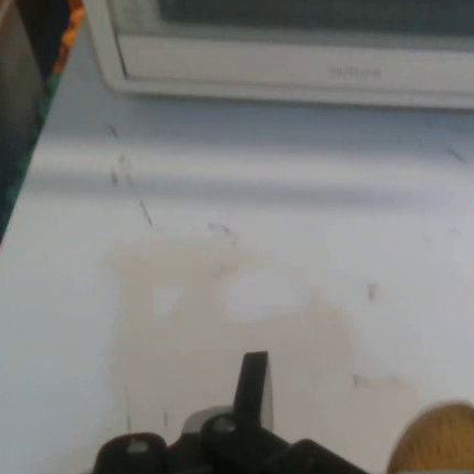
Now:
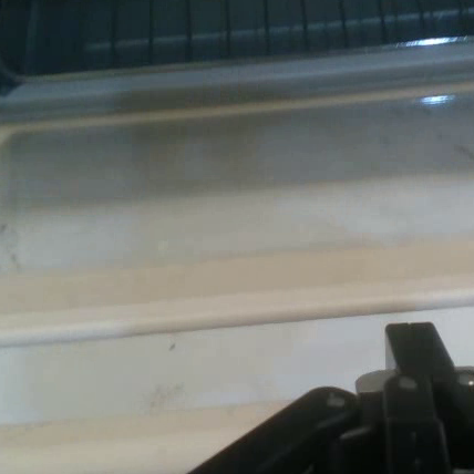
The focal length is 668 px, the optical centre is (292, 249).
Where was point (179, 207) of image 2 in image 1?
[242, 152]
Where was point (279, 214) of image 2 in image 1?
[311, 165]
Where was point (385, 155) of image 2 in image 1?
[390, 141]
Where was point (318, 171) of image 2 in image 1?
[341, 144]
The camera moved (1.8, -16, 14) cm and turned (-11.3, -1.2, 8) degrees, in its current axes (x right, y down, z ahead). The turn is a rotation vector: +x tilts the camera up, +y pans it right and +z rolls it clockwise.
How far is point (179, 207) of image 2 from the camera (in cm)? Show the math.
Match in image 1: (242, 152)
Lens distortion: small
Without the rotation = (242, 152) rotated by (11.3, 1.2, -8) degrees = (231, 20)
Shift in y = 20 - 207 = -187 px
Pixels from centre = 20 - 249 = -229 px
Depth = (focal length * move down - pixels from centre * move ahead) / shift = (668 * (-16) - (-229) * 14) / (-187) = (-10688 - (-3206)) / (-187) = -7482 / (-187) = 40.0 cm
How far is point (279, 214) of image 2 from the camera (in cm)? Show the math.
Match in image 1: (311, 165)
Lens distortion: small
Without the rotation = (311, 165) rotated by (11.3, 1.2, -8) degrees = (304, 23)
Shift in y = 23 - 214 = -191 px
Pixels from centre = 23 - 249 = -226 px
Depth = (focal length * move down - pixels from centre * move ahead) / shift = (668 * (-16) - (-226) * 14) / (-191) = (-10688 - (-3164)) / (-191) = -7524 / (-191) = 39.4 cm
